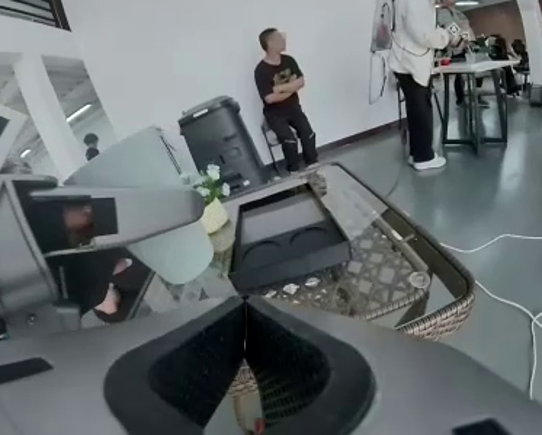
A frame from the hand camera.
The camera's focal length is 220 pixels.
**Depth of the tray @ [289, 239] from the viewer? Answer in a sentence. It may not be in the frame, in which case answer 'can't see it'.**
The depth at the tray @ [289, 239] is 0.44 m.

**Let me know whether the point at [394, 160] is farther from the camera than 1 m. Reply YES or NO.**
YES

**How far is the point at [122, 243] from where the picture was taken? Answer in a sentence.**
The z-distance from the camera to the point at [122, 243] is 0.10 m.

